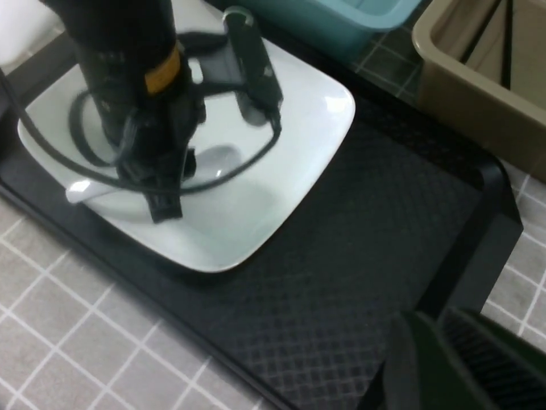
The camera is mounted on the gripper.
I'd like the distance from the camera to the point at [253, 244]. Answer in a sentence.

I'd say 0.410 m.

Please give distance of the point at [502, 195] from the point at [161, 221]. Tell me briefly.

Approximately 0.295 m.

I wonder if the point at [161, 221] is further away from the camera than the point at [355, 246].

No

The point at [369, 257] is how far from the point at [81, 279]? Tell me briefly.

approx 0.238 m

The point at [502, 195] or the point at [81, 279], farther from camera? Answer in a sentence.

My answer is the point at [502, 195].

